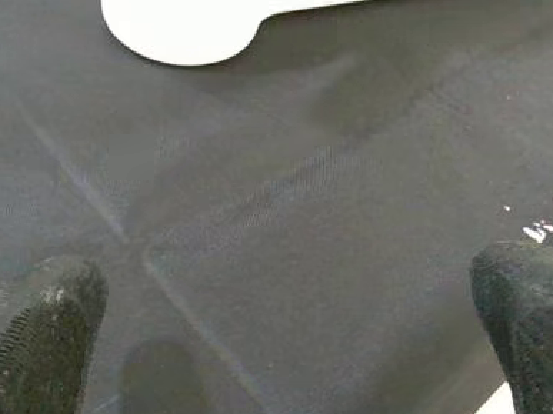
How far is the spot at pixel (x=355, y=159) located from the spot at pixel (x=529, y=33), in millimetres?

approx 127 mm

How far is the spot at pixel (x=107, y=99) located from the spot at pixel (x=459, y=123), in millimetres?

approx 133 mm

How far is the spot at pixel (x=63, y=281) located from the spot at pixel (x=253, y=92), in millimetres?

approx 138 mm

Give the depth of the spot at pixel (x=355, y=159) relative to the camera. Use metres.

I'd estimate 0.206 m.

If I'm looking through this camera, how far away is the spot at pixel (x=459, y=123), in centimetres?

Roughly 23.0 cm from the viewpoint.

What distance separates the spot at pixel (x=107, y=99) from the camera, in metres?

0.192 m from the camera.

